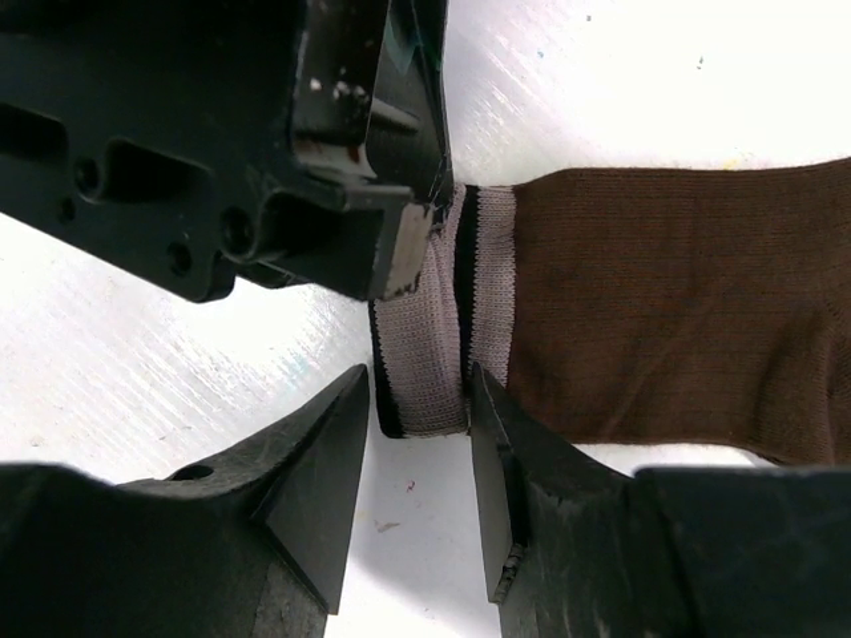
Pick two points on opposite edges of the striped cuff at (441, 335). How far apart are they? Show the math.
Actual size ≈ 5.7 cm
Edges: (440, 434), (443, 227)
Size in pixels = sqrt((443 - 440)^2 + (434 - 227)^2) = 207 px
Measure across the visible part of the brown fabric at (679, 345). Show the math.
Actual size ≈ 7.9 cm
Edges: (679, 170), (679, 441)
Size in pixels = 441 - 170 = 271 px
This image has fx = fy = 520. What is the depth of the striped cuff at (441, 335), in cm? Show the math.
Distance from the camera = focal length * actual size / size in pixels = 520 * 5.7 / 207 = 14.3 cm
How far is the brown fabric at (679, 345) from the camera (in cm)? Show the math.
Distance from the camera = focal length * actual size / size in pixels = 520 * 7.9 / 271 = 15.2 cm
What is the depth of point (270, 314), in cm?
15.5
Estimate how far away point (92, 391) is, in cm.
15.5
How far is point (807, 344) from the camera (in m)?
0.15
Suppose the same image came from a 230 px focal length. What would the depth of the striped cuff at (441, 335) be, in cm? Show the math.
Distance from the camera = focal length * actual size / size in pixels = 230 * 5.7 / 207 = 6.3 cm
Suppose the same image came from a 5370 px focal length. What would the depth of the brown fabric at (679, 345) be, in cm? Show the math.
Distance from the camera = focal length * actual size / size in pixels = 5370 * 7.9 / 271 = 156.5 cm
